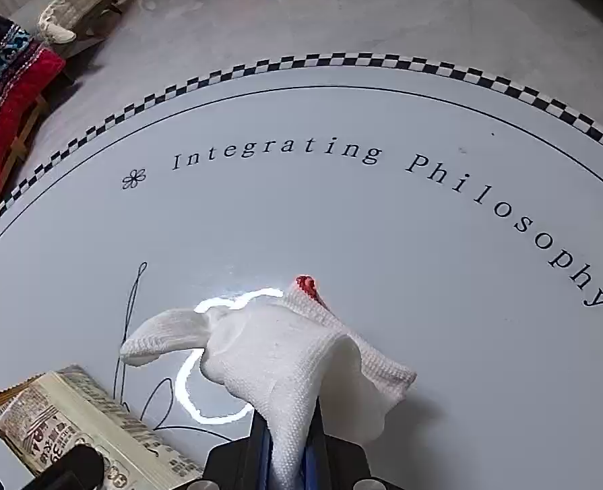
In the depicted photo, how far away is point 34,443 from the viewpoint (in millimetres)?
155

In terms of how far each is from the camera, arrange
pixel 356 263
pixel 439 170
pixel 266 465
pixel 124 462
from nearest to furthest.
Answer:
pixel 266 465
pixel 124 462
pixel 356 263
pixel 439 170

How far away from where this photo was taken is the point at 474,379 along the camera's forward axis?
0.584 ft

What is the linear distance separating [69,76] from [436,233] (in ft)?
6.96

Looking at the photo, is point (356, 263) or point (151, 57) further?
point (151, 57)

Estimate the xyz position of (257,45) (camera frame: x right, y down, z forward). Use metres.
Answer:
(-0.146, -0.712, 1.344)

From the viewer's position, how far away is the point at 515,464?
5.89 inches

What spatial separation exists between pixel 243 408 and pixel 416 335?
9.5 cm

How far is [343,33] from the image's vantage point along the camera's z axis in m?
1.27

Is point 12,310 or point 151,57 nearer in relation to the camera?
point 12,310

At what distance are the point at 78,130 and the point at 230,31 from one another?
0.70 m

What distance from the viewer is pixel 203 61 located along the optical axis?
1.37m

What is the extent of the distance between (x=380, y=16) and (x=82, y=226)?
1.36m

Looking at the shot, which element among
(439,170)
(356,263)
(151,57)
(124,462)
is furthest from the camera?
(151,57)

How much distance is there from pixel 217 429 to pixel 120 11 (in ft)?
9.58

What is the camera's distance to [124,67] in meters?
1.58

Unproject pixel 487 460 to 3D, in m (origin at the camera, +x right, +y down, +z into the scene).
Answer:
(0.086, 0.093, 0.155)

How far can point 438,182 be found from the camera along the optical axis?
24.9 centimetres

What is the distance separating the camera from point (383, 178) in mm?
261

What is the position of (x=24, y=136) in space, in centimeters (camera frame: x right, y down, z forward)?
(-111.1, -49.0, 138.2)

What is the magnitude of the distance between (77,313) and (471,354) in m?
0.25

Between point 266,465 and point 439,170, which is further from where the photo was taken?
point 439,170

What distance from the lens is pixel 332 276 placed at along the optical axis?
0.750 ft
